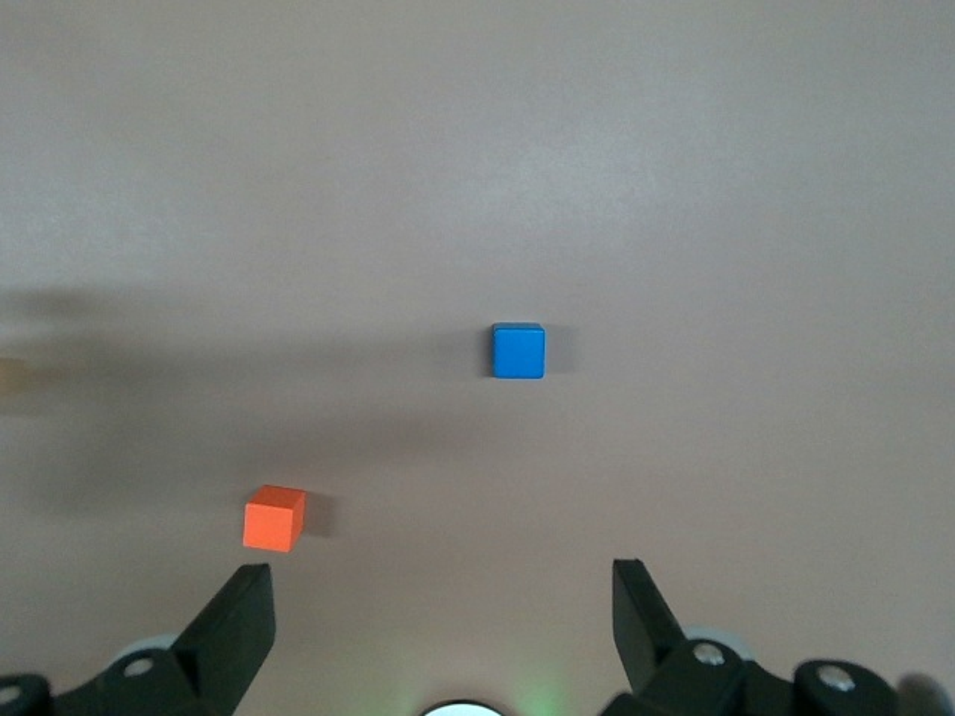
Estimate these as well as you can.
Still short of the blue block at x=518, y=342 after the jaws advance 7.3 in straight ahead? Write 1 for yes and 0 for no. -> 1
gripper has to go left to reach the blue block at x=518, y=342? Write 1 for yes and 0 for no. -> 0
